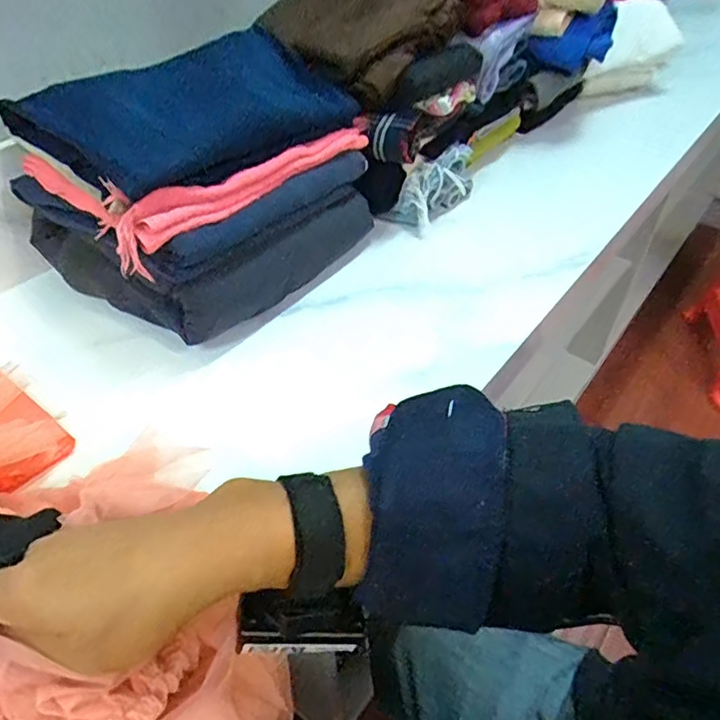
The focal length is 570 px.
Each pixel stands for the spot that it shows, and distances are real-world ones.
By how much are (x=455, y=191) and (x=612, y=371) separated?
1093mm

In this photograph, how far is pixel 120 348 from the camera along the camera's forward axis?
0.57 metres

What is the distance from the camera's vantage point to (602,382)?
1609 mm

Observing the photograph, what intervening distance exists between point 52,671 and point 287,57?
61.4cm

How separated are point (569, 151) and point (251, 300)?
660 mm

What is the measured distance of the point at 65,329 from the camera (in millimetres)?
594

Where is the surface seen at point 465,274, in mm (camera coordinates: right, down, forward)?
(233, -188, 1246)

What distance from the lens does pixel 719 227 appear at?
1988 mm

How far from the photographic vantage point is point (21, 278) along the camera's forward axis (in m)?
0.64

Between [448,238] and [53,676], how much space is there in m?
1.01

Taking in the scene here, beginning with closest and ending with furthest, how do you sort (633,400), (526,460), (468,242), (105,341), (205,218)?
(526,460), (205,218), (105,341), (468,242), (633,400)

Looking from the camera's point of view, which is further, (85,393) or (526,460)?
(85,393)

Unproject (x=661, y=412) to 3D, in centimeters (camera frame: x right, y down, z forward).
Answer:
(81.9, 14.2, 153.7)

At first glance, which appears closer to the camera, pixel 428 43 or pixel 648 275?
pixel 428 43

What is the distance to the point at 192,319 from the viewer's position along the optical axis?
53.4cm

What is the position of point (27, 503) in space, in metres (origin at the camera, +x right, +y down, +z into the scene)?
(-0.251, 0.108, 0.427)

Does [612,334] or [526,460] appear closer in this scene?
[526,460]

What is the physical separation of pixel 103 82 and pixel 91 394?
0.30 m

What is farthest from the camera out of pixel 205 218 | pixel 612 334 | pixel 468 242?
pixel 612 334

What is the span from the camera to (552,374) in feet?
4.73

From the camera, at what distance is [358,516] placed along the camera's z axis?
0.29m

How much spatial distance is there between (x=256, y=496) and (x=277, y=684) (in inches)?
4.93

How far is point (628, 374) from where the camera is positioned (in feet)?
5.24
